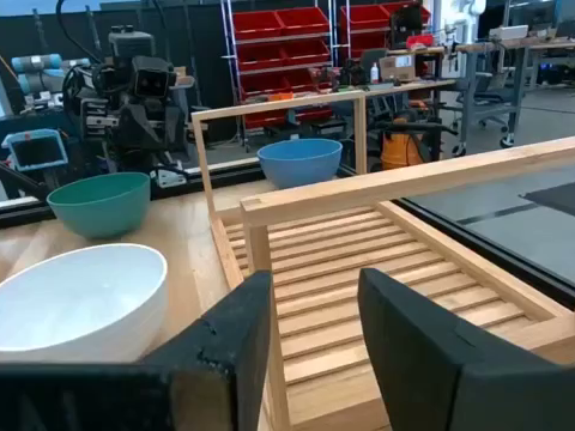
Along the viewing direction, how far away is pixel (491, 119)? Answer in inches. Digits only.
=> 174.2
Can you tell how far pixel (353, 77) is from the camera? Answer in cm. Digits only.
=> 360.7
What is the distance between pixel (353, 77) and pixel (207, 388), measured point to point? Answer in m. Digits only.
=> 3.845
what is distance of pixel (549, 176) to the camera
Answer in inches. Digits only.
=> 117.1
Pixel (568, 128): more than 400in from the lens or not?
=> No.
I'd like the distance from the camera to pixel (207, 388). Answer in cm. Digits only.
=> 4.5
